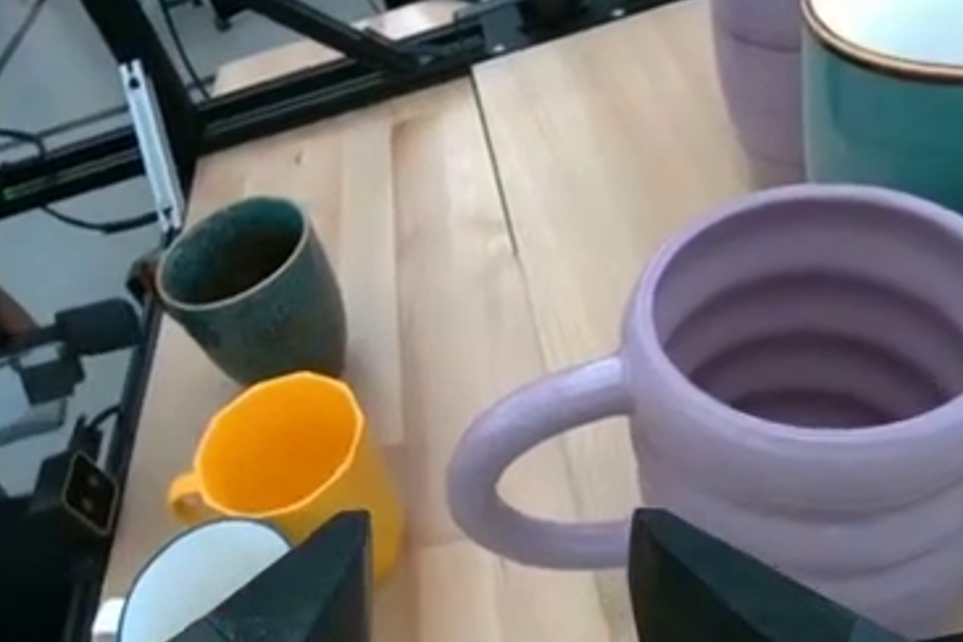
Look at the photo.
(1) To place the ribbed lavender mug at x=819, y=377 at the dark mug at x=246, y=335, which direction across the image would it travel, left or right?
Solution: Left.
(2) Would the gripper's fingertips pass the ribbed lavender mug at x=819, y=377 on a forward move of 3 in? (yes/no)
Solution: No.
